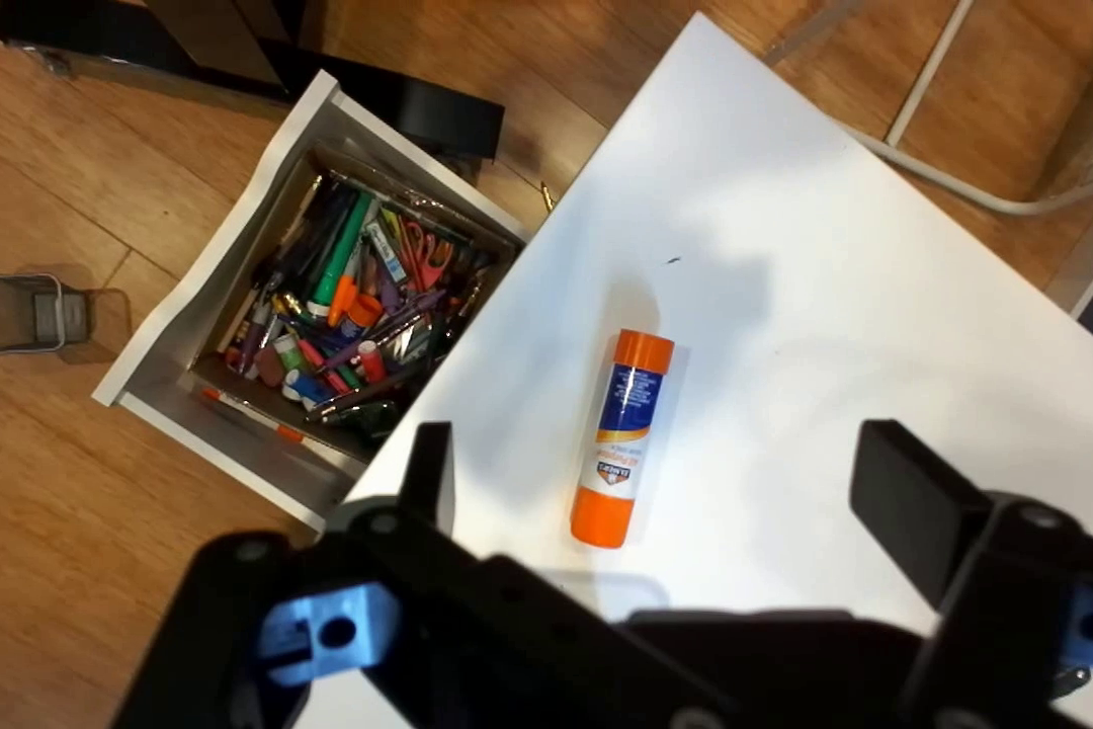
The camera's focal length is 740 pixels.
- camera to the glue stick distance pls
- 0.354 m
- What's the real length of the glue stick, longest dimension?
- 0.104 m
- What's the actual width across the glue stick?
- 0.025 m
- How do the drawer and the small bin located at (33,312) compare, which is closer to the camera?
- the drawer
